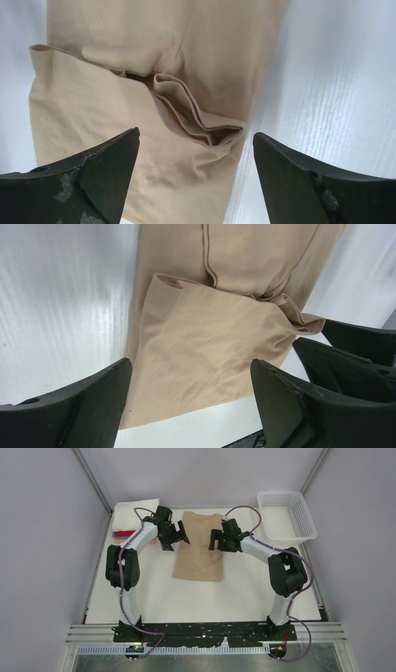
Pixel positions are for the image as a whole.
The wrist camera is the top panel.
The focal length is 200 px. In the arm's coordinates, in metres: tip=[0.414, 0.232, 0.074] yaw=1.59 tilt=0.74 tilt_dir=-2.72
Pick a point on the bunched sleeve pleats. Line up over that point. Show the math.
Bunched sleeve pleats: pixel (205, 126)
Where the gripper would land: (207, 125)
Gap right in the picture ≈ -0.001 m
Gap up in the picture ≈ 0.000 m
Picture right, in the arm's axes = (cos(yaw), sin(yaw)) = (cos(1.59), sin(1.59)) = (-0.019, 1.000)
Picture up, in the arm's axes = (-sin(yaw), cos(yaw)) = (-1.000, -0.019)
Move = gap right × picture right + gap up × picture up = -0.001 × (-0.019, 1.000) + 0.000 × (-1.000, -0.019) = (0.000, -0.001) m
Goal = tip + move = (0.414, 0.232) + (0.000, -0.001) = (0.414, 0.231) m
Length of the move = √(0.000² + (-0.001)²) = 0.001 m
Lined up to begin with (within 0.02 m)? 0.001 < 0.02, so yes
